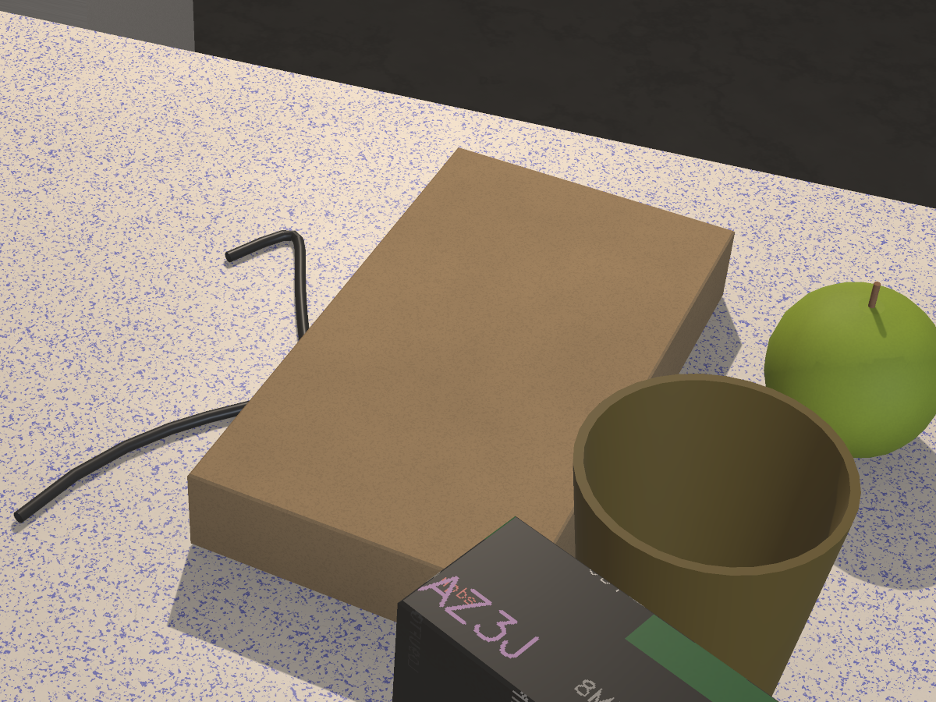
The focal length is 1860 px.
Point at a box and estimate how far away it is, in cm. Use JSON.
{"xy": [454, 381], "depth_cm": 66.0}
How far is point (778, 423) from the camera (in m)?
0.56
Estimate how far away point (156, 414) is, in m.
0.69
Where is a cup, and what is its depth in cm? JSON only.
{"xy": [715, 507], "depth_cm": 58.5}
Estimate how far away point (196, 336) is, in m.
0.72
